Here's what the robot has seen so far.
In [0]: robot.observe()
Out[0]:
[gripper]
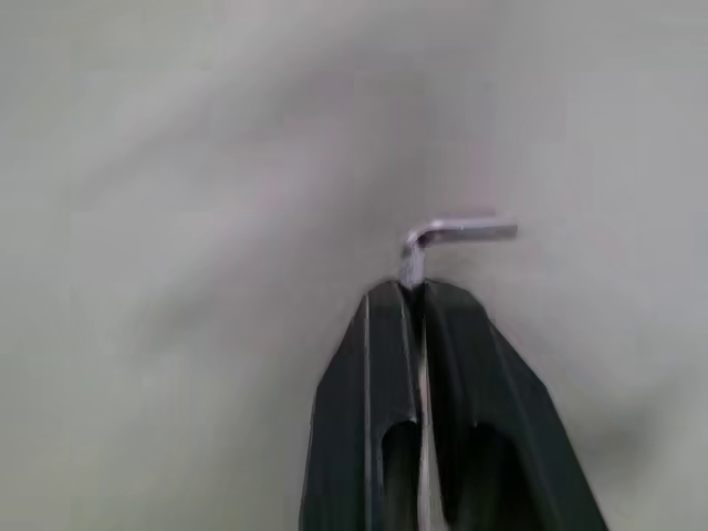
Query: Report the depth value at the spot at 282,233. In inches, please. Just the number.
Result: 4.6
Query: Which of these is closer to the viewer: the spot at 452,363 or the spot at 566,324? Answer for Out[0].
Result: spot at 452,363
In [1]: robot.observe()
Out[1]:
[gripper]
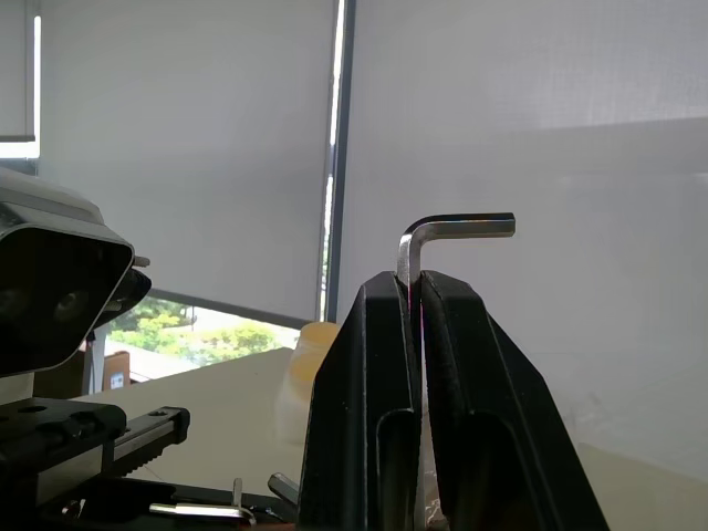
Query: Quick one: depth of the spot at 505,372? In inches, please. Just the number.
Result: 2.5
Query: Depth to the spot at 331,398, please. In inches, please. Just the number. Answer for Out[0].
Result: 2.6
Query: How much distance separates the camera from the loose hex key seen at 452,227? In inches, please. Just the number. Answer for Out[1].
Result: 3.9
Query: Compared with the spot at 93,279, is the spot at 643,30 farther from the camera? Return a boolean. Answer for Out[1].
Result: True
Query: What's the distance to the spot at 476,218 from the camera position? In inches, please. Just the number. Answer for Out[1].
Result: 4.0
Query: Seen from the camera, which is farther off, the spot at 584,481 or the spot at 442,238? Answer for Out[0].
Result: spot at 442,238
